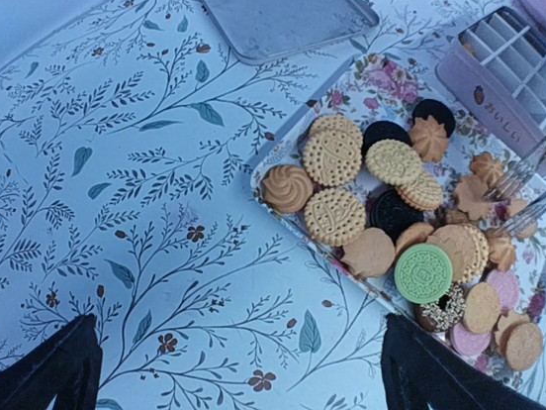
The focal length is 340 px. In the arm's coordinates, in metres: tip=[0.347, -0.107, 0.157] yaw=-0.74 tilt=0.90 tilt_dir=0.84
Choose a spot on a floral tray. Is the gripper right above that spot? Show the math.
Floral tray: pixel (377, 90)
Where the gripper would land: (245, 328)
Error right in the picture ≈ 0.137 m
Error up in the picture ≈ 0.215 m
Picture right, in the arm's axes = (cos(yaw), sin(yaw)) = (cos(-0.74), sin(-0.74)) = (0.738, -0.674)
Picture up, in the arm's axes = (-sin(yaw), cos(yaw)) = (0.674, 0.738)
Move = error right × picture right + error up × picture up = 0.137 × (0.738, -0.674) + 0.215 × (0.674, 0.738) = (0.246, 0.066) m
Goal = tip + move = (0.347, -0.107) + (0.246, 0.066) = (0.593, -0.041) m
Length of the move = √(0.246² + 0.066²) = 0.255 m
Lined up (within 0.02 m)? 0.255 ≥ 0.02, so no
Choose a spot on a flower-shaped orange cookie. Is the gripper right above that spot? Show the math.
Flower-shaped orange cookie: pixel (427, 135)
Where the gripper would land: (245, 328)
Error right in the picture ≈ 0.167 m
Error up in the picture ≈ 0.150 m
Picture right, in the arm's axes = (cos(yaw), sin(yaw)) = (cos(-0.74), sin(-0.74)) = (0.738, -0.674)
Picture up, in the arm's axes = (-sin(yaw), cos(yaw)) = (0.674, 0.738)
Move = error right × picture right + error up × picture up = 0.167 × (0.738, -0.674) + 0.150 × (0.674, 0.738) = (0.224, -0.002) m
Goal = tip + move = (0.347, -0.107) + (0.224, -0.002) = (0.571, -0.109) m
Length of the move = √(0.224² + (-0.002)²) = 0.224 m
Lined up (within 0.02 m)? 0.224 ≥ 0.02, so no
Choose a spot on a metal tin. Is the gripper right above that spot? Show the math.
Metal tin: pixel (278, 8)
Where the gripper would land: (245, 328)
Error right in the picture ≈ 0.045 m
Error up in the picture ≈ 0.344 m
Picture right, in the arm's axes = (cos(yaw), sin(yaw)) = (cos(-0.74), sin(-0.74)) = (0.738, -0.674)
Picture up, in the arm's axes = (-sin(yaw), cos(yaw)) = (0.674, 0.738)
Move = error right × picture right + error up × picture up = 0.045 × (0.738, -0.674) + 0.344 × (0.674, 0.738) = (0.265, 0.224) m
Goal = tip + move = (0.347, -0.107) + (0.265, 0.224) = (0.612, 0.117) m
Length of the move = √(0.265² + 0.224²) = 0.347 m
Lined up (within 0.02 m)? 0.347 ≥ 0.02, so no
